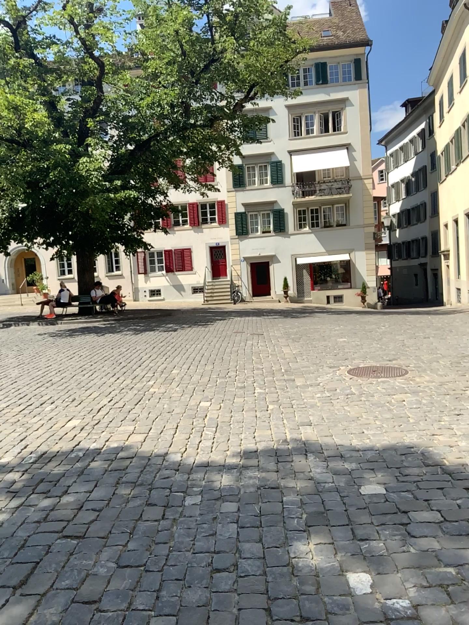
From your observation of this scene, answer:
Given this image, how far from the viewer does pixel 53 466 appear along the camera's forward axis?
420 cm

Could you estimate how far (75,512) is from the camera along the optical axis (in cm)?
335

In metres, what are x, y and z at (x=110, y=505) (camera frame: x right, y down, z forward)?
(-0.82, 1.27, 3.42)

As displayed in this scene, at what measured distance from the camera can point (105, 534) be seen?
3041 mm

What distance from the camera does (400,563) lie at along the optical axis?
262cm

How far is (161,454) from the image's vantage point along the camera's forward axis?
4320 mm

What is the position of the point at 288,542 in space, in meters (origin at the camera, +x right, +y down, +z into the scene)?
(0.29, 1.27, 2.87)

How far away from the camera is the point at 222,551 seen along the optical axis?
110 inches

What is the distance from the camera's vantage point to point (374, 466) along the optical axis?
3820mm

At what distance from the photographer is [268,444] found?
439 centimetres

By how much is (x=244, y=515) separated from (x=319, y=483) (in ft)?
2.18

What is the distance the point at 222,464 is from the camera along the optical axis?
4.03 metres

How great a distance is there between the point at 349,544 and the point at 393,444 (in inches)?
60.7

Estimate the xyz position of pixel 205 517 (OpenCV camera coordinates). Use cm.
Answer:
(-18, 126, 318)

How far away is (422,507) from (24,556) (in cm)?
230
